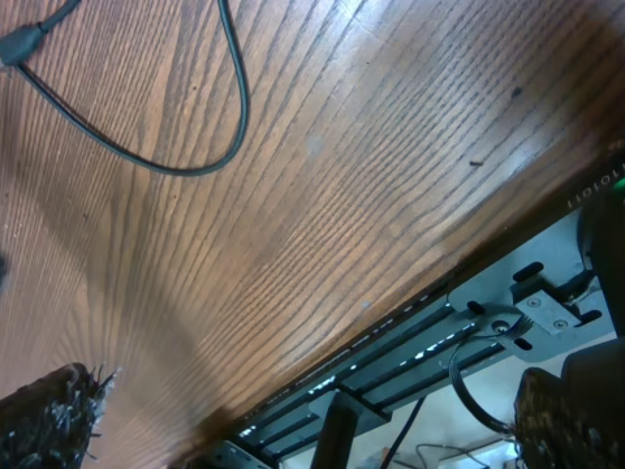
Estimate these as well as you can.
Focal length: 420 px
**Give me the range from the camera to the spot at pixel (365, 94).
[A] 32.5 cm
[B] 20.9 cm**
B

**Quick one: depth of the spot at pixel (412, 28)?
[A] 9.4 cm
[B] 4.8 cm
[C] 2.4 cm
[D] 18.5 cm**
D

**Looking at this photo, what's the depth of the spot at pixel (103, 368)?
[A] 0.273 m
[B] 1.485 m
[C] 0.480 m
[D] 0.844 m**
C

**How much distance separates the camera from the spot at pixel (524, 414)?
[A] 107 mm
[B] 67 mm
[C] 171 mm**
A

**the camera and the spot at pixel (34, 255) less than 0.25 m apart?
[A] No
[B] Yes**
A

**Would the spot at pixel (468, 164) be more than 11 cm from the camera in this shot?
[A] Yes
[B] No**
A

